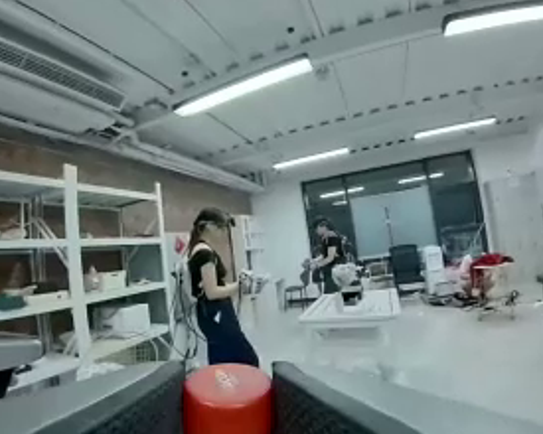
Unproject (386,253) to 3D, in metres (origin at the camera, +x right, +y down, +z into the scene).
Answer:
(2.044, 0.648, 5.225)

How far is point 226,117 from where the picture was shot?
3.49 meters

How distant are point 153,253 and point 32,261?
112.2 cm

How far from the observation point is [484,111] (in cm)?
362.9

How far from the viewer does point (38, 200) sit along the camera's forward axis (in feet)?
6.76

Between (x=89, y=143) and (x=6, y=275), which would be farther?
(x=89, y=143)

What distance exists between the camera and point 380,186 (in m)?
5.27

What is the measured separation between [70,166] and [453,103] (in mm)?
4408

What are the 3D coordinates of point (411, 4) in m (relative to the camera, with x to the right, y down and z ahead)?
(1.126, -1.622, 1.956)

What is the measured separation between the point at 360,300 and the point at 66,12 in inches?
109.58

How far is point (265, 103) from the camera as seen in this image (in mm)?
3315

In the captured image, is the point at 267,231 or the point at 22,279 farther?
the point at 267,231

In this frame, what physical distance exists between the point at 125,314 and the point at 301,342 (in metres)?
2.23

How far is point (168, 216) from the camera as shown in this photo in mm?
3851

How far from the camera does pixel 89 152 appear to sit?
108.95 inches

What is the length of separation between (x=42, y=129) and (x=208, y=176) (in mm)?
2558

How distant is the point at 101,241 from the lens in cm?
206.2

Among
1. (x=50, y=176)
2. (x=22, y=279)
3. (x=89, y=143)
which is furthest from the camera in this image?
(x=89, y=143)

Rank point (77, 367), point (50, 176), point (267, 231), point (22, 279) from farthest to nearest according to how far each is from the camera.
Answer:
point (267, 231) > point (50, 176) > point (22, 279) > point (77, 367)

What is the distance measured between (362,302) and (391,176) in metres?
3.80

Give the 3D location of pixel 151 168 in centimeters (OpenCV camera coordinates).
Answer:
(-156.1, -63.5, 365.8)

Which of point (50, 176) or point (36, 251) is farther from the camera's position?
point (50, 176)

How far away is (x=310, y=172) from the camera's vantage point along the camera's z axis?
5.58m
